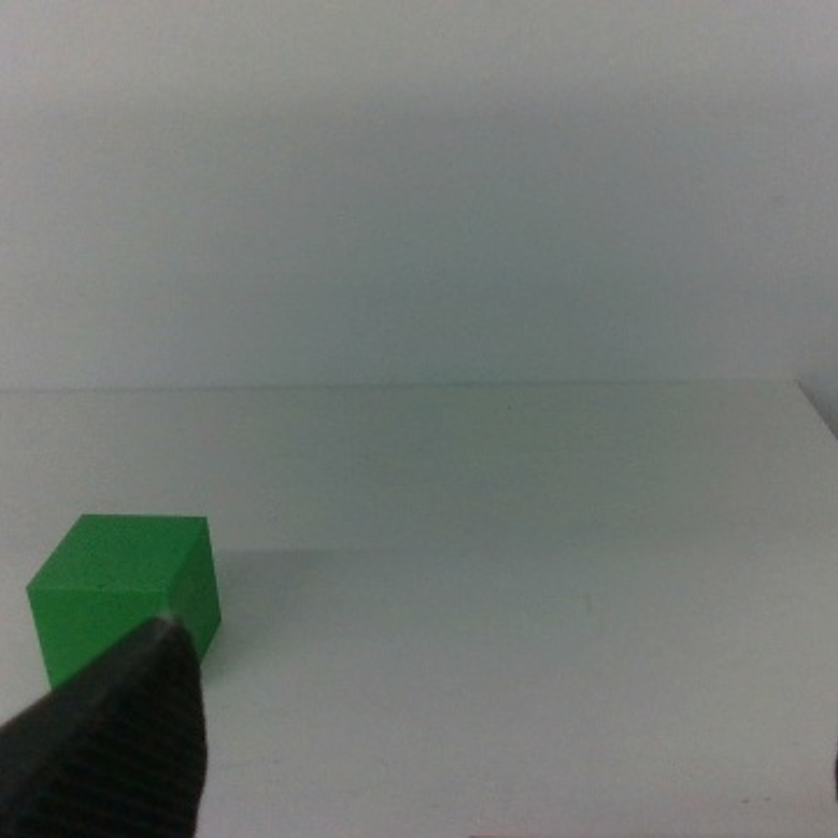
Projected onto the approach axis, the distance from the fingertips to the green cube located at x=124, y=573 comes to 0.237m.
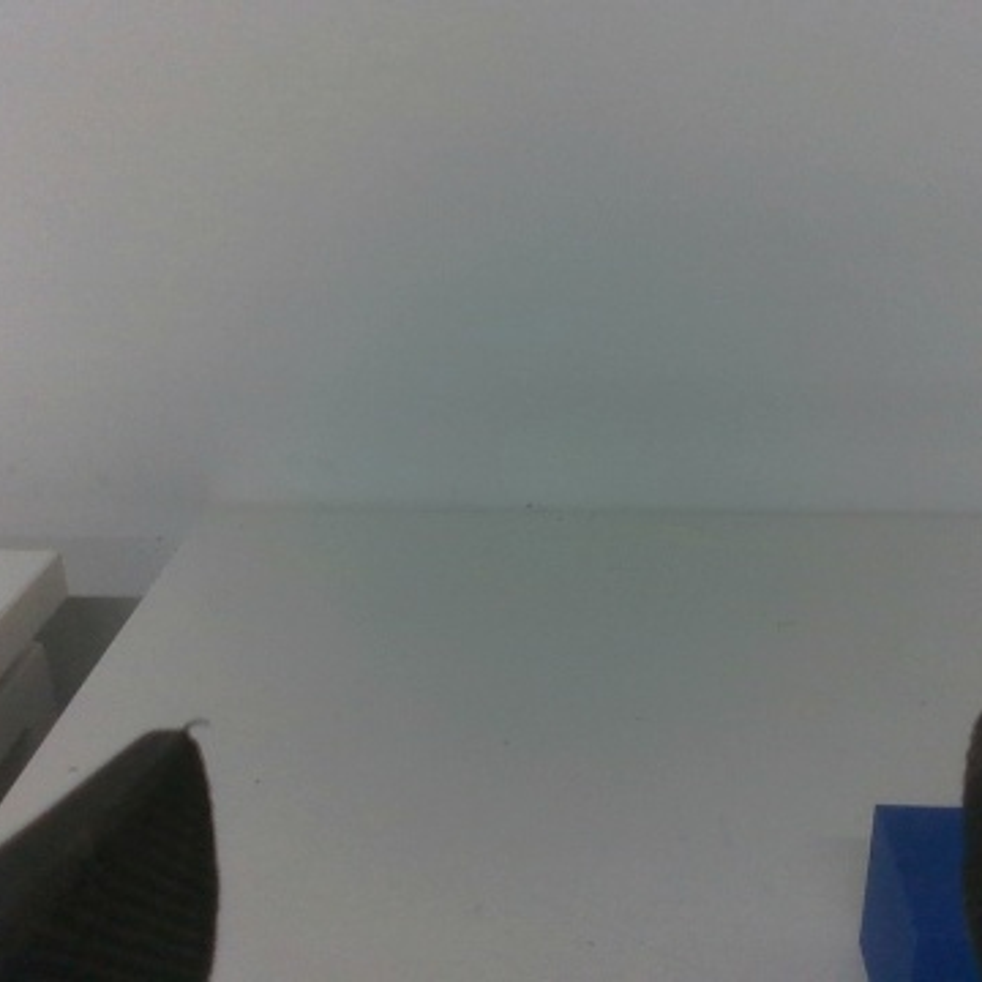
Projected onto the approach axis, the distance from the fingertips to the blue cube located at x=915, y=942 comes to 0.151m.
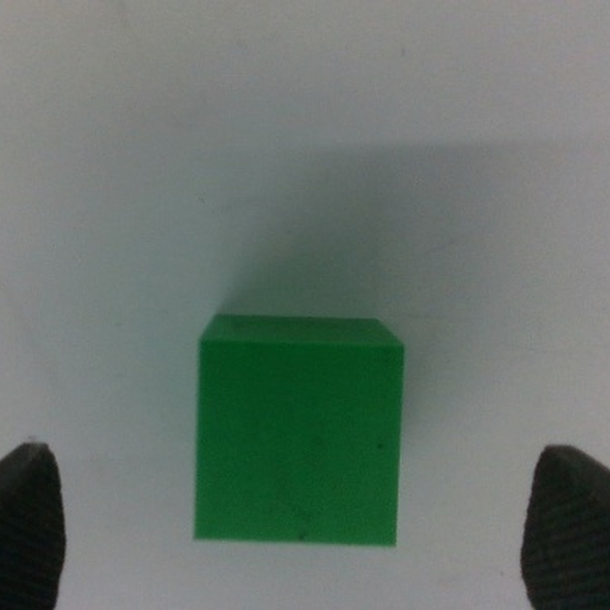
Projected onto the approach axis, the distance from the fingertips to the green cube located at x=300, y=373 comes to 0.063m.
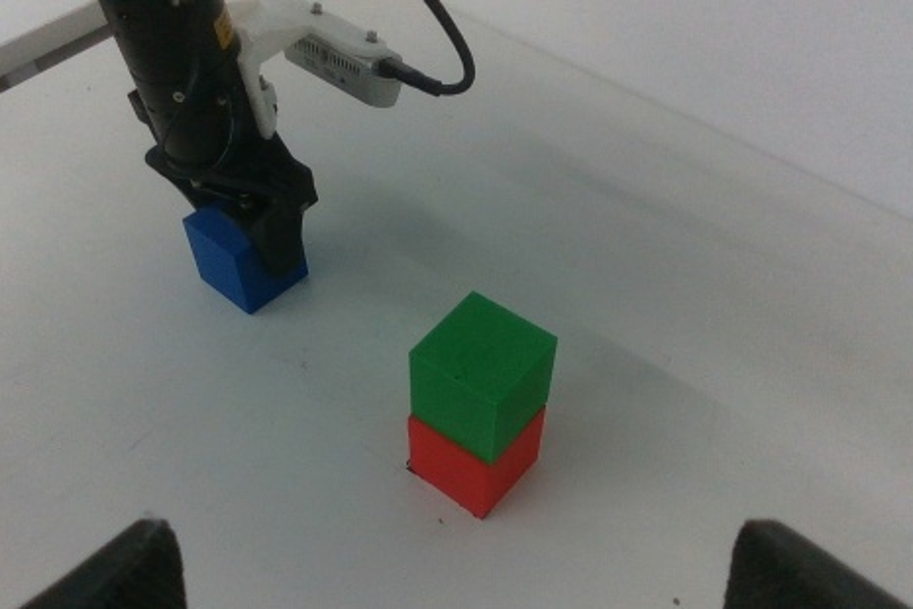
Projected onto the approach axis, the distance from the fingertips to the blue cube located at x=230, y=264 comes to 0.413m.
